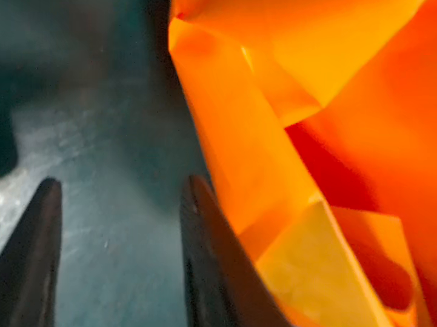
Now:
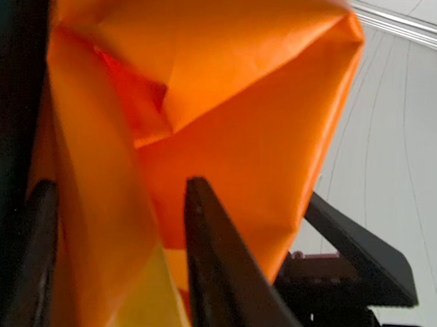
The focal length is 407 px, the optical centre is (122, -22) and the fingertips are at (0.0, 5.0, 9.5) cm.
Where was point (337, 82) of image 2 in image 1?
out of view
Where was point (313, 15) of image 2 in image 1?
out of view
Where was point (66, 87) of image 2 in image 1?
[196, 79]
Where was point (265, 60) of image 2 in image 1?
[373, 26]
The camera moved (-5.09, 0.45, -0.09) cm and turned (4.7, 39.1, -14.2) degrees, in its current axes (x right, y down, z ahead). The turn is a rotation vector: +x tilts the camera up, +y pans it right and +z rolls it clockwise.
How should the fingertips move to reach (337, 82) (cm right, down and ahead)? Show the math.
Match in image 1: out of view, so can't triangulate
Depth by eye: about 10.3 cm
Right of the camera = (x - centre x) * depth / focal length = (337 - 122) * 10.3 / 407 = 5.4 cm
Down from the camera = (y - centre y) * depth / focal length = (82 - (-22)) * 10.3 / 407 = 2.6 cm
From the fingertips = (right, down, depth) - fingertips = (5.4, 2.6, 10.3) - (0.0, 5.0, 9.5) = (5.4, -2.4, 0.8) cm
Between the fingers? no
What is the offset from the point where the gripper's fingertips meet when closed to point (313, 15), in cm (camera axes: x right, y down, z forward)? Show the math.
Match in image 1: out of view, so can't triangulate
Depth by eye: about 9.8 cm
Right of the camera = (x - centre x) * depth / focal length = (313 - 122) * 9.8 / 407 = 4.6 cm
Down from the camera = (y - centre y) * depth / focal length = (15 - (-22)) * 9.8 / 407 = 0.9 cm
From the fingertips = (right, down, depth) - fingertips = (4.6, 0.9, 9.8) - (0.0, 5.0, 9.5) = (4.6, -4.1, 0.3) cm
Between the fingers? no
